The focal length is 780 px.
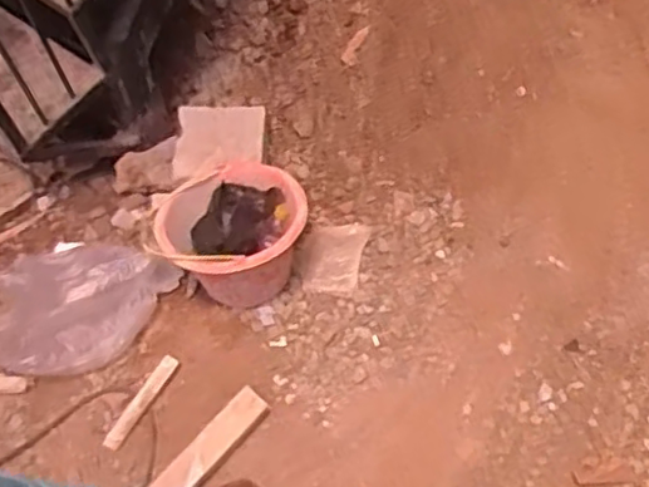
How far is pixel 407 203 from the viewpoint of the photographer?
6.007ft

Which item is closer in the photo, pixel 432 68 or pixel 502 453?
pixel 502 453

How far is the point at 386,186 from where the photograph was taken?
6.141 feet

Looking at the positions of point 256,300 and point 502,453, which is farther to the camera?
point 256,300

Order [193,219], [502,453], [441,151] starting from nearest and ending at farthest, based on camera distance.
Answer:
[502,453], [193,219], [441,151]

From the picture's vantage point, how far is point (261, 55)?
6.676 feet

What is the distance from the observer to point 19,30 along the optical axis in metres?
1.731

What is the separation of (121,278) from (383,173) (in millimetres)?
669

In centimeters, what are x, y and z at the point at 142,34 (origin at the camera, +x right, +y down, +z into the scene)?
(-40.2, -46.2, 173.9)

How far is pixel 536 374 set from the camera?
5.142 feet

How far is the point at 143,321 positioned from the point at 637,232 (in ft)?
3.611

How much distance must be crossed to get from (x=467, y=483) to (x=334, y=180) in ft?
2.608

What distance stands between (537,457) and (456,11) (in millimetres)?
1157

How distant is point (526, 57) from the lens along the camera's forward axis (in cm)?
197.0

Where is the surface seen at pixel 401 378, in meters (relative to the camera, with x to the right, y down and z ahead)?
(0.155, 0.274, 1.571)

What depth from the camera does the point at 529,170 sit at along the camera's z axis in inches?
71.51

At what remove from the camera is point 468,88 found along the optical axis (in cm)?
192.6

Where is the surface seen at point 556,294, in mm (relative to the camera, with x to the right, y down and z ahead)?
(503, 110, 1663)

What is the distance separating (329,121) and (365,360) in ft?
2.271

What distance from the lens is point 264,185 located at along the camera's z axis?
168.8 cm

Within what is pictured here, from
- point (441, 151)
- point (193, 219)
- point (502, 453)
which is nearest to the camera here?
point (502, 453)

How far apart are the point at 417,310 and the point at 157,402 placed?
22.27 inches

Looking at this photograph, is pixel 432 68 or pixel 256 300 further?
pixel 432 68
